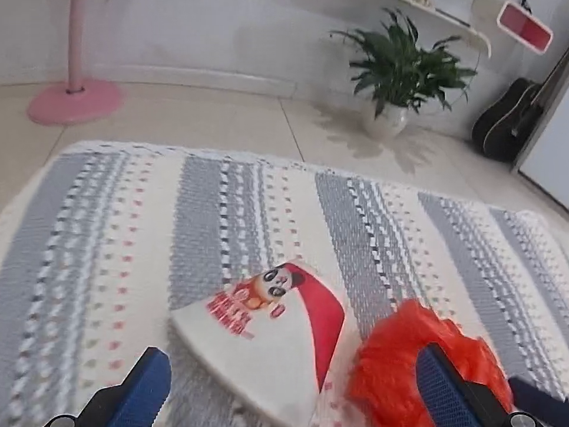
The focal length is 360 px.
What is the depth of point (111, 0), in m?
0.985
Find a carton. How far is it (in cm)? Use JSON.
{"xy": [264, 336], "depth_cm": 17.3}
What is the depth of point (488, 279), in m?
0.312
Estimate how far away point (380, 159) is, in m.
1.321
